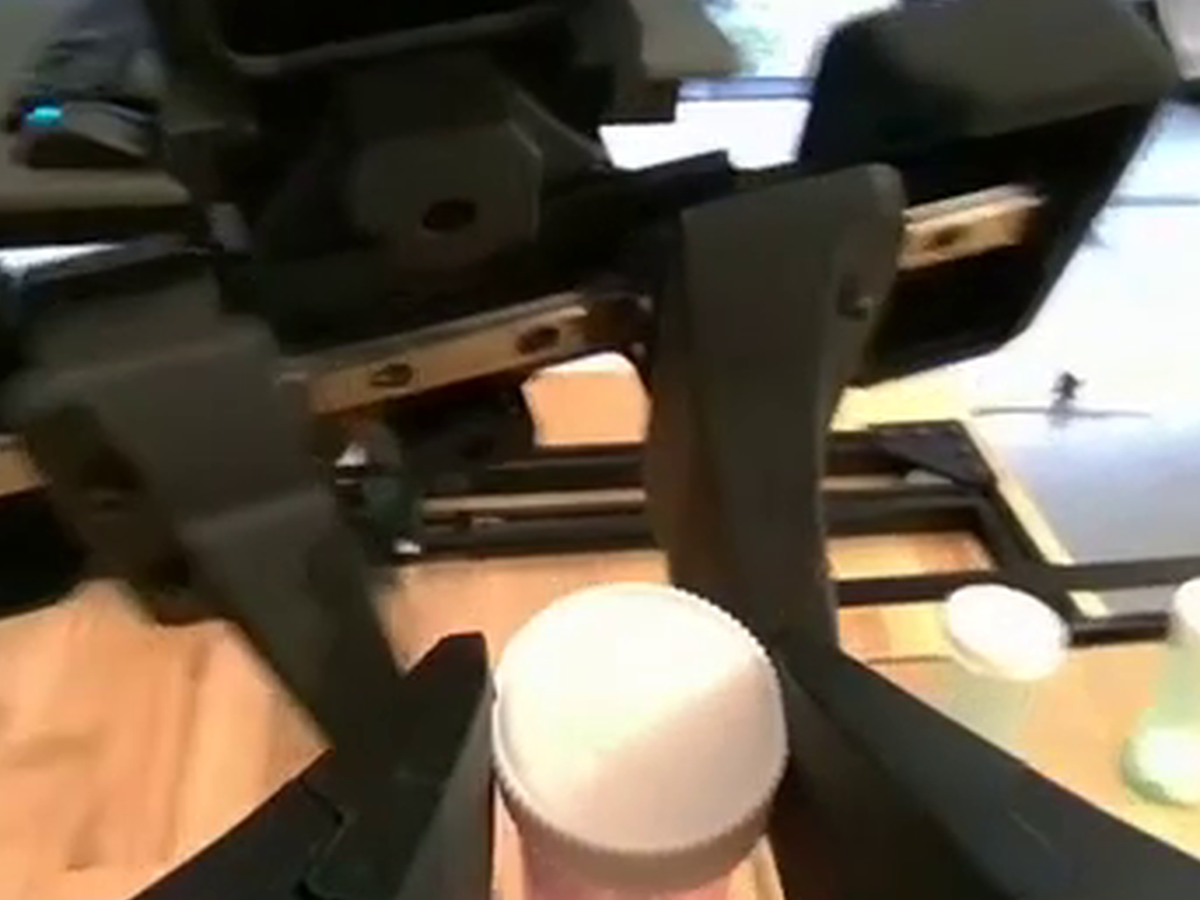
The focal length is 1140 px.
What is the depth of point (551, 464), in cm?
65.4
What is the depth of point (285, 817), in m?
0.069
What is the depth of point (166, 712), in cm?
53.0
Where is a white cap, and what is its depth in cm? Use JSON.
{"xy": [638, 695], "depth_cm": 9.5}
